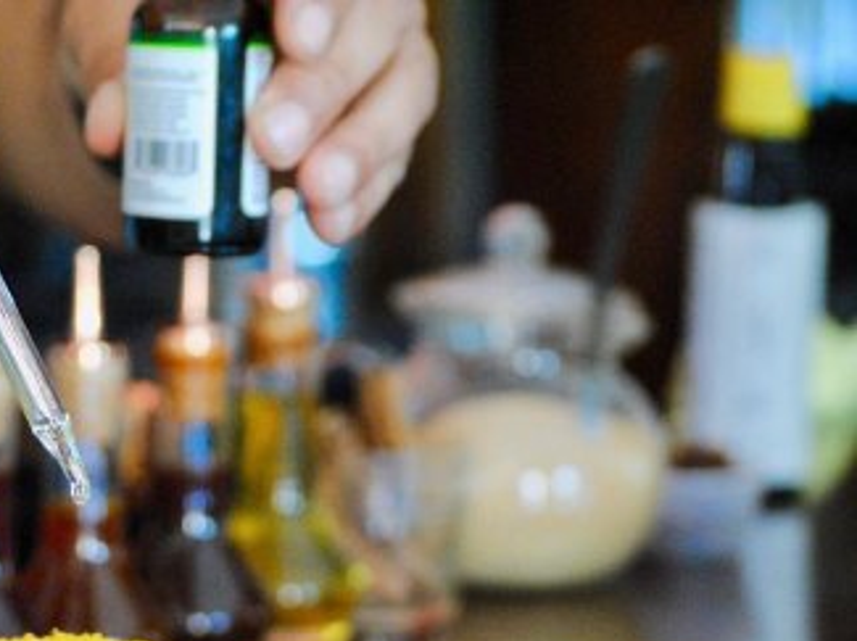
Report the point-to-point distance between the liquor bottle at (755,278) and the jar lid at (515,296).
0.13 m

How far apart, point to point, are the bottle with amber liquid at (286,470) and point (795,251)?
0.34 m

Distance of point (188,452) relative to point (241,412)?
0.07 m

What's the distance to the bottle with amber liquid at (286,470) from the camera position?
1.32 m

